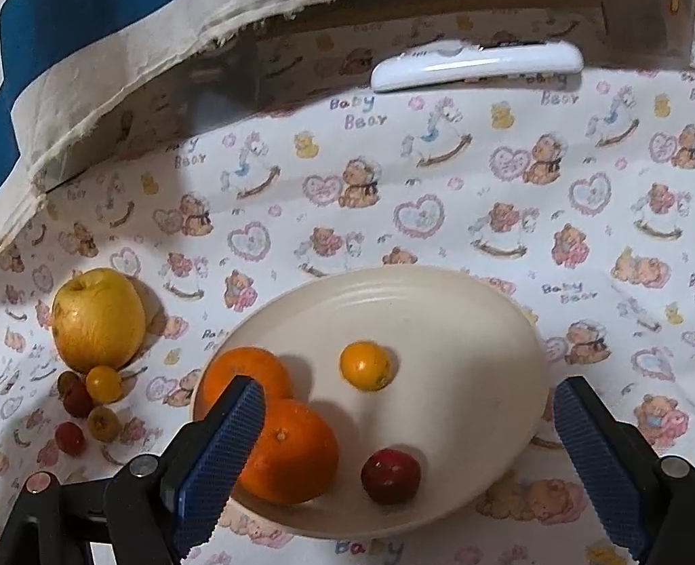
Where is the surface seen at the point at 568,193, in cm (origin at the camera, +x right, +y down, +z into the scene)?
(16.1, -6.5, 26.9)

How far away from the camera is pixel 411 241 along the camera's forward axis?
11.92 inches

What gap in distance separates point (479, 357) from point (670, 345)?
141mm

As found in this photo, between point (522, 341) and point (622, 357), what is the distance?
0.066 meters

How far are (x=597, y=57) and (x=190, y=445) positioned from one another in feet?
1.305

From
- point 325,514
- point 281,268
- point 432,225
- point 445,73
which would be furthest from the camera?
point 281,268

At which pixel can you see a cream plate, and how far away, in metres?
[451, 297], 0.262 metres

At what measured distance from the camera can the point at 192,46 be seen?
0.717 ft

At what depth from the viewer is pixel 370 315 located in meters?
0.280

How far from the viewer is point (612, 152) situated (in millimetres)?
248

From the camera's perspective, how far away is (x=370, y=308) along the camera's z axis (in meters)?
0.285

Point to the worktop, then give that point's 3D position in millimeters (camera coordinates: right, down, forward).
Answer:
(647, 391), at (156, 61, 173)

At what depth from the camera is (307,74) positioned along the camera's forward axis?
341 mm

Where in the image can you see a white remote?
(475, 70)

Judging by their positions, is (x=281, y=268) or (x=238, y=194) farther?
(x=281, y=268)

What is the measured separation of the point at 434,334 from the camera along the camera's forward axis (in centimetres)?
25.4

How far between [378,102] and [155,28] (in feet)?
0.533

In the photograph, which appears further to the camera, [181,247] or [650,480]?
[181,247]

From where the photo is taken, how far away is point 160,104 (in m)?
0.381

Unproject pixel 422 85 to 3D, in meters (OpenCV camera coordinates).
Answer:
(0.046, -0.128, 0.246)
